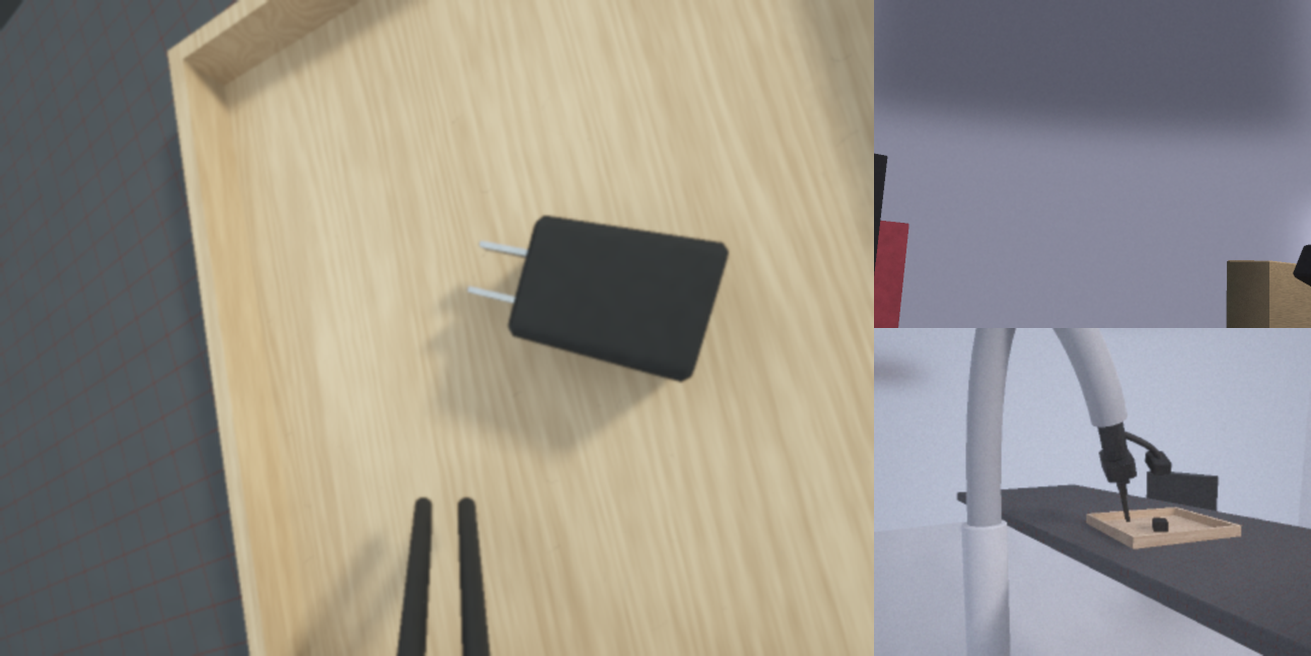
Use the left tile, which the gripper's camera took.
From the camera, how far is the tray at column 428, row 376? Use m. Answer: 0.14
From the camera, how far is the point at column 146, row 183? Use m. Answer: 0.21
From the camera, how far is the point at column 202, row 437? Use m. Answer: 0.18
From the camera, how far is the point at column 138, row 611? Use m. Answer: 0.20
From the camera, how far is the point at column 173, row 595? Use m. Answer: 0.19
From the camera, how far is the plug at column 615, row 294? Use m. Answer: 0.10
